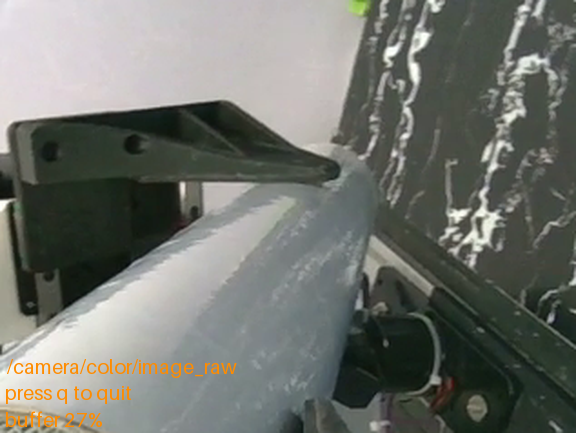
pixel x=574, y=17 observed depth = 21 inches
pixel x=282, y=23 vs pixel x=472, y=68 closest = pixel x=472, y=68
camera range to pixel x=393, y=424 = 27 inches
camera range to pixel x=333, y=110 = 35 inches
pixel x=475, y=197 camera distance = 24 inches
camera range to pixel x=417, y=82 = 27 inches
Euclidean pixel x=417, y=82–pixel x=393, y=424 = 12 inches
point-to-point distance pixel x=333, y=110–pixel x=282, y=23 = 4 inches
